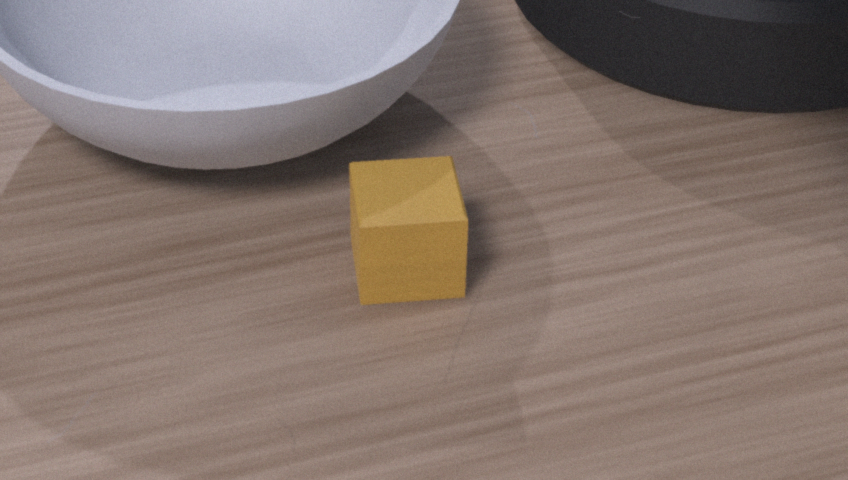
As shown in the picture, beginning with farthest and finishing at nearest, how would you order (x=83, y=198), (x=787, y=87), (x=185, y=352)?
(x=787, y=87) > (x=83, y=198) > (x=185, y=352)

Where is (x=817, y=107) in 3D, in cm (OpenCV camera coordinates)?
(10.8, -3.6, 41.1)

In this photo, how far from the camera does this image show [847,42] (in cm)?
39.9

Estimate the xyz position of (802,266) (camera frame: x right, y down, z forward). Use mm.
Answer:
(92, 6, 365)

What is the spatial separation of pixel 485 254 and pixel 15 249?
0.11 m

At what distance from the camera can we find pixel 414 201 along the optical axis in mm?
342

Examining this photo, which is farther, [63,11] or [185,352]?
[63,11]

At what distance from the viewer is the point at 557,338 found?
34.3 centimetres

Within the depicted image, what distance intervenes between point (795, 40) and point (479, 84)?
88 millimetres

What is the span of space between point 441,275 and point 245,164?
0.196 feet

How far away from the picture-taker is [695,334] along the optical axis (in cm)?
34.5

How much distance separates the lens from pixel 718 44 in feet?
1.31

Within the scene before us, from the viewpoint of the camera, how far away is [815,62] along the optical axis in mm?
402

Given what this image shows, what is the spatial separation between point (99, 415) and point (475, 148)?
0.428 ft

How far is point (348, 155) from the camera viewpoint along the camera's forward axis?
398 millimetres

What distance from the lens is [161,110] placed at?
342 mm

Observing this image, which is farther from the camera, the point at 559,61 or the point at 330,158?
the point at 559,61
